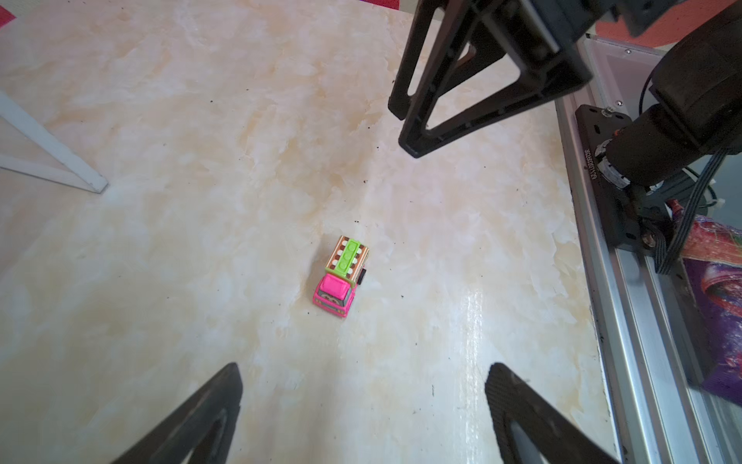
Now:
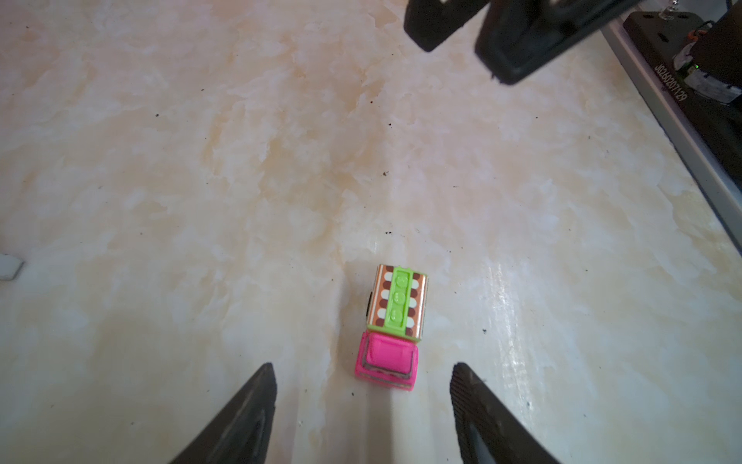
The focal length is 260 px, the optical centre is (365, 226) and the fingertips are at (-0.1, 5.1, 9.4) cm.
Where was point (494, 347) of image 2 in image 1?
[406, 307]
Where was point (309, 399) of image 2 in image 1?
[280, 309]
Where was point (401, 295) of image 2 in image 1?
[349, 255]
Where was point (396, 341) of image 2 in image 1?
[339, 279]
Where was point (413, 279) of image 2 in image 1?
[359, 248]
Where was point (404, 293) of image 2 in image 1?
[351, 254]
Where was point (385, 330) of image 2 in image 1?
[334, 271]
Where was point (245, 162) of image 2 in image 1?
[269, 150]
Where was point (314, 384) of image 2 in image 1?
[285, 302]
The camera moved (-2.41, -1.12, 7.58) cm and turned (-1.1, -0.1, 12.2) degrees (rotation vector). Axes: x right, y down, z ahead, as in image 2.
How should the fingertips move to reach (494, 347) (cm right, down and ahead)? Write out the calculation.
Match in image 1: (406, 307)
Lens distortion: small
Corrected for the turn = (406, 307) rotated by (1.1, 0.1, -12.2) degrees = (422, 291)
Parallax in x = 422 - 494 = -72 px
Pixels from centre = 422 - 365 = 57 px
Depth = (focal length × move right - pixels from centre × move ahead) / parallax = (260 × (-2.41) - 57 × 7.58) / (-72) = (-626.6 - 432.06) / (-72) = -1058.66 / (-72) = 14.7 cm
Right of the camera ≈ 7.3 cm
Down from the camera ≈ 6.4 cm
From the fingertips = (right, down, depth) - fingertips = (7.3, 6.4, 14.7) - (-0.1, 5.1, 9.4) = (7.4, 1.3, 5.3) cm
Is that point where the fingertips would close? no
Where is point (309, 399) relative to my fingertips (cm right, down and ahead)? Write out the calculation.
Match in image 1: (280, 309)
Lens distortion: small
Corrected for the turn = (280, 309) rotated by (1.1, 0.1, -12.2) degrees = (300, 319)
Parallax in y = 319 - 399 = -80 px
Pixels from centre = 319 - 226 = 93 px
Depth = (focal length × move down - pixels from centre × move ahead) / parallax = (260 × (-1.12) - 93 × 7.58) / (-80) = (-291.2 - 704.94) / (-80) = -996.14 / (-80) = 12.5 cm
Right of the camera ≈ -2.7 cm
Down from the camera ≈ 7.8 cm
From the fingertips = (right, down, depth) - fingertips = (-2.7, 7.8, 12.5) - (-0.1, 5.1, 9.4) = (-2.6, 2.7, 3.1) cm
Is that point where the fingertips would close? no
